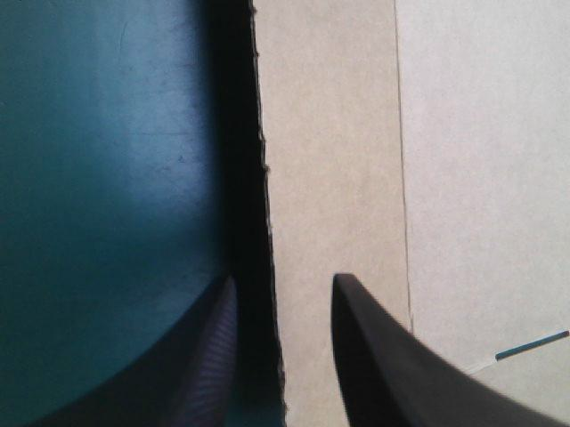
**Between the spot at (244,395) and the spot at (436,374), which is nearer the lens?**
spot at (436,374)

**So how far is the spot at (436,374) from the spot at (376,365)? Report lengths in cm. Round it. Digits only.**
1

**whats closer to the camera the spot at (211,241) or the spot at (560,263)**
spot at (211,241)

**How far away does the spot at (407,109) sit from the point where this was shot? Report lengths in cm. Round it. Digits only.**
23

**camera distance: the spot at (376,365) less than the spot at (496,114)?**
Yes.

